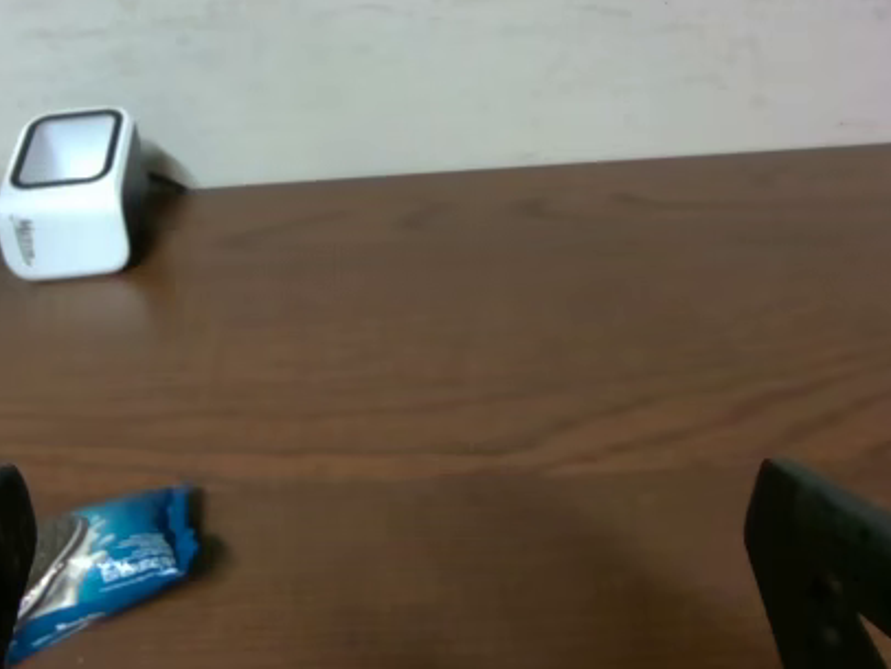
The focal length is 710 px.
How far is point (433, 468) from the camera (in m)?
0.329
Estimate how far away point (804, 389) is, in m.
0.357
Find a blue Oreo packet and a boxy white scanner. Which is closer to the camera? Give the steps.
Blue Oreo packet: pixel (115, 549), depth ≈ 26.6 cm
Boxy white scanner: pixel (71, 198), depth ≈ 48.1 cm
Compare the depths: 26.6 < 48.1
Answer: blue Oreo packet
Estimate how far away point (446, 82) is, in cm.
58.6
